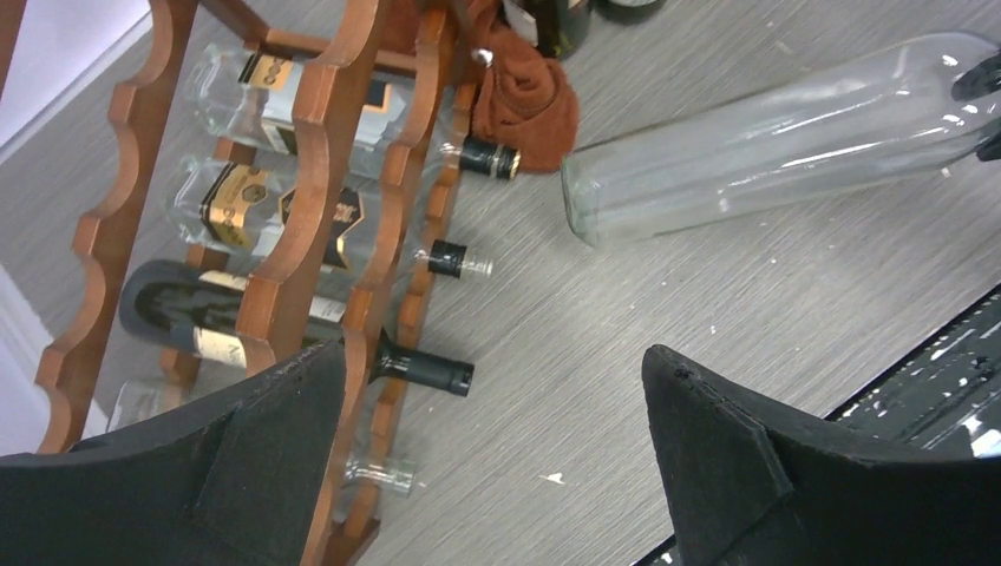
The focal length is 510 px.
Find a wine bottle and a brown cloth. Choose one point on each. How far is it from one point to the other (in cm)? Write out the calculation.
Wine bottle: at (550, 22), depth ≈ 40.6 cm
Brown cloth: at (527, 111), depth ≈ 44.1 cm
Offset in the image plane ≈ 6.2 cm
Depth offset = 44.1 − 40.6 = 3.5 cm
Total distance = √(offset in the image plane² + depth offset²) = √(6.2² + 3.5²) = 7.1 cm
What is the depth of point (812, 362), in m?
0.43
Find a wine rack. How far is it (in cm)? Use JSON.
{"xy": [342, 64], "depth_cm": 22.6}
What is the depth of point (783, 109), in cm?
24.9
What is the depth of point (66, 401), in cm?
35.7
